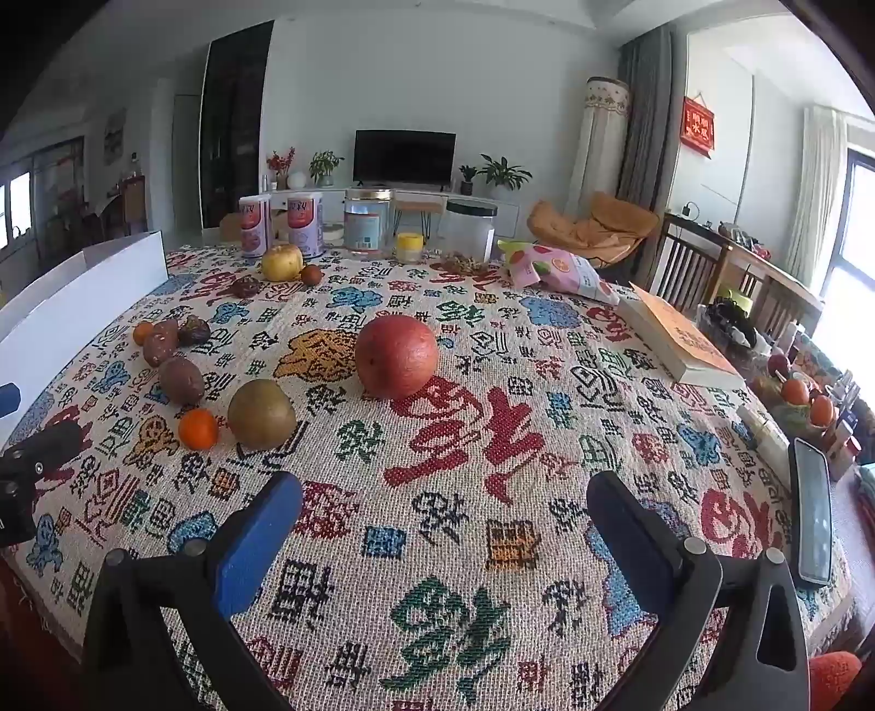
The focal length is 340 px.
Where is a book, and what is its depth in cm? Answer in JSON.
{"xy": [678, 339], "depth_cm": 36.2}
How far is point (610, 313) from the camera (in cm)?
49.1
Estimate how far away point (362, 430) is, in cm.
24.3
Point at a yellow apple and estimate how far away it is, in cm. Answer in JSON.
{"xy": [282, 261], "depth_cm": 43.0}
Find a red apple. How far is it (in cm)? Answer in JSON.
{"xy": [397, 357], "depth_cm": 23.4}
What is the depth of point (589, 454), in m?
0.243
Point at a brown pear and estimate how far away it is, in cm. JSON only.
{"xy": [261, 414], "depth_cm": 19.4}
